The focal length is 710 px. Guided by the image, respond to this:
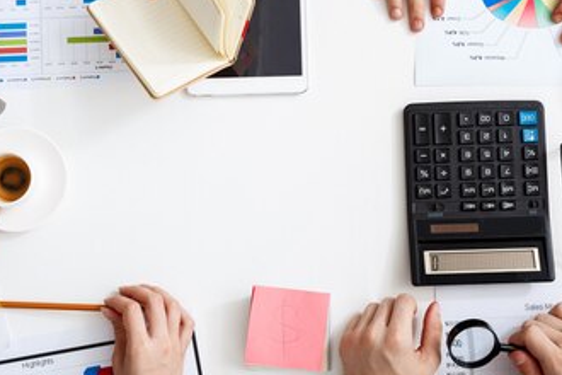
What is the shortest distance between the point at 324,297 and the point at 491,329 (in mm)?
214

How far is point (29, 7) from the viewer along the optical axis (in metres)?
0.95

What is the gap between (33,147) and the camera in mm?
926

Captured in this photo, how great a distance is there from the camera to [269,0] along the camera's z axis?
0.94 metres

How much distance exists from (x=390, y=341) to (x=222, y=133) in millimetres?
342

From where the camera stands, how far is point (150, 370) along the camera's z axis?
34.0 inches

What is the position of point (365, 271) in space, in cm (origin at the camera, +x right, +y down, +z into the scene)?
(11, 11, 93)

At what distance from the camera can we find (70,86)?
37.0 inches

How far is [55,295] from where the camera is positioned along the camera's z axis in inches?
36.2

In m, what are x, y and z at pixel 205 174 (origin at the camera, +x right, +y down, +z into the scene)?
(-0.10, -0.02, 0.93)

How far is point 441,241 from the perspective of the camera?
914 mm

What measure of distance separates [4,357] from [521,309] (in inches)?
26.6

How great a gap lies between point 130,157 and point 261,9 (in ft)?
0.85

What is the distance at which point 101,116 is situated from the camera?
3.08ft

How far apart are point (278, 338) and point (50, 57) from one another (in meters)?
0.47

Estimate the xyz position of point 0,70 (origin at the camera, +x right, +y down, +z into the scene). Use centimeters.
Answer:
(-37, -15, 94)

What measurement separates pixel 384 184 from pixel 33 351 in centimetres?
50

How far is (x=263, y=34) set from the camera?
3.07ft
